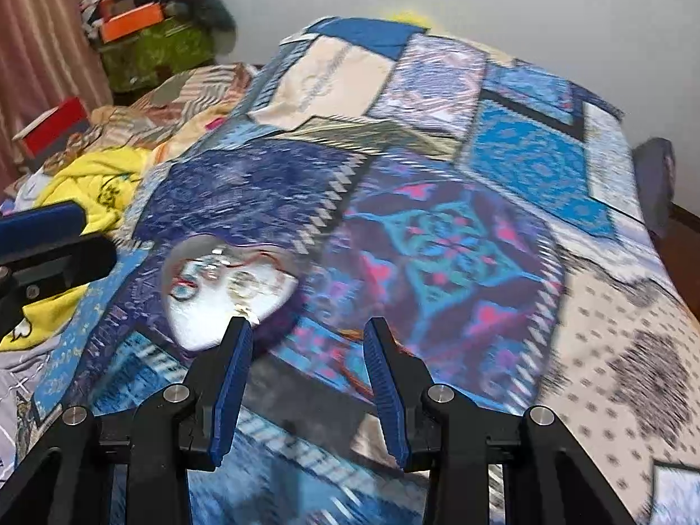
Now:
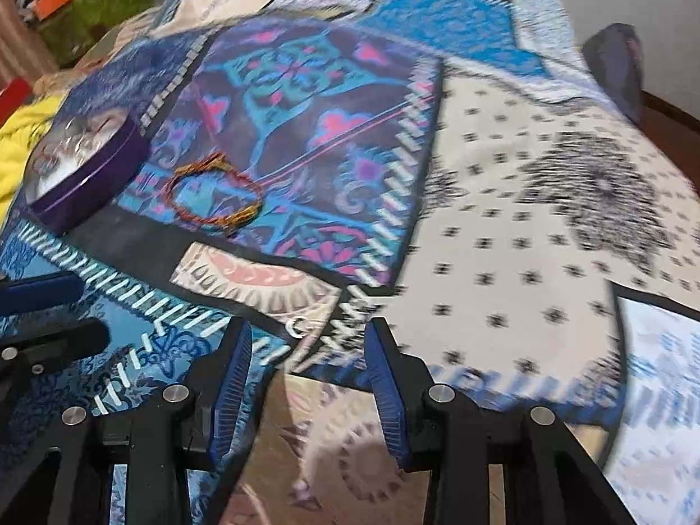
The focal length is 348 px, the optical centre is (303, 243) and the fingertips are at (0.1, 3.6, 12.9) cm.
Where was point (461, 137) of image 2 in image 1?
[574, 335]
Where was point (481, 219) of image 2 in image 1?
[582, 411]
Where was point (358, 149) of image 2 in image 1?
[500, 338]
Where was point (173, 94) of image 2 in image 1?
[322, 233]
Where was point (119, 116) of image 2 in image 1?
[277, 256]
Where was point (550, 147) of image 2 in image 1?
[629, 345]
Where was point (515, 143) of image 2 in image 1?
[607, 341]
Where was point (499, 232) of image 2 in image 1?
[594, 424]
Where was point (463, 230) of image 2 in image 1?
[569, 418]
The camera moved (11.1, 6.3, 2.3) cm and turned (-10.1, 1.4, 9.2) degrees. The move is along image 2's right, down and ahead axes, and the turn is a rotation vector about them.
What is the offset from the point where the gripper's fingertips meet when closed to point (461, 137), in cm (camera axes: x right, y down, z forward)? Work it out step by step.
Same point in image 1: (574, 335)
Lens distortion: too large to triangulate
Depth ≈ 18.4 cm
Right of the camera ≈ 9.4 cm
Down from the camera ≈ -6.3 cm
From the fingertips = (right, down, depth) − fingertips = (9.4, -6.3, 18.4) − (0.1, 3.6, 12.9) = (9.3, -9.9, 5.5) cm
Would the fingertips close on that exact spot? no
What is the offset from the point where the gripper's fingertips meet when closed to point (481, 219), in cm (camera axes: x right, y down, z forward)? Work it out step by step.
Same point in image 1: (582, 411)
Lens distortion: too large to triangulate
Depth ≈ 15.0 cm
Right of the camera ≈ 8.5 cm
Down from the camera ≈ -1.1 cm
From the fingertips = (right, down, depth) − fingertips = (8.5, -1.1, 15.0) − (0.1, 3.6, 12.9) = (8.4, -4.7, 2.1) cm
Would the fingertips close on that exact spot? no
